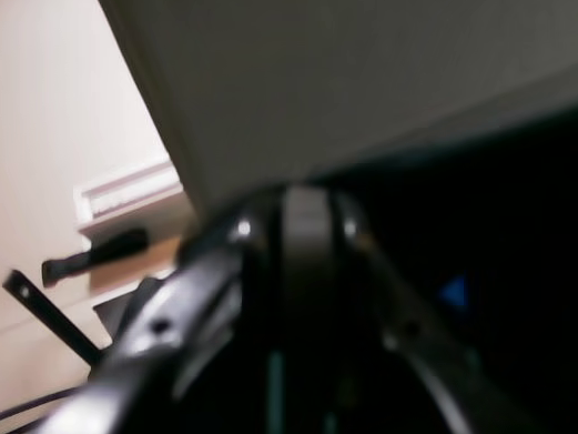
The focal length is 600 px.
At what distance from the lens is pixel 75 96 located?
785 mm

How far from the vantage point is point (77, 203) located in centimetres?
61.7

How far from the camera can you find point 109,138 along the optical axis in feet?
2.40

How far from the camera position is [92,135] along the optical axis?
0.74m

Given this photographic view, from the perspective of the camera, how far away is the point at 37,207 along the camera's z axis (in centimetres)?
68.7

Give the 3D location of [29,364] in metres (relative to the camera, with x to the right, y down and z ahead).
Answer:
(-0.249, 0.142, 0.570)

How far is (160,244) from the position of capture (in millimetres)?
621

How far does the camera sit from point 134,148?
71.5 centimetres

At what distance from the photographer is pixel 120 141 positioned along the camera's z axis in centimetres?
72.4

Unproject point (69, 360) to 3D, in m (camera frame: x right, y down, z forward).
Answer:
(-0.209, 0.137, 0.565)

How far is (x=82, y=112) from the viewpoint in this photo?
2.515ft
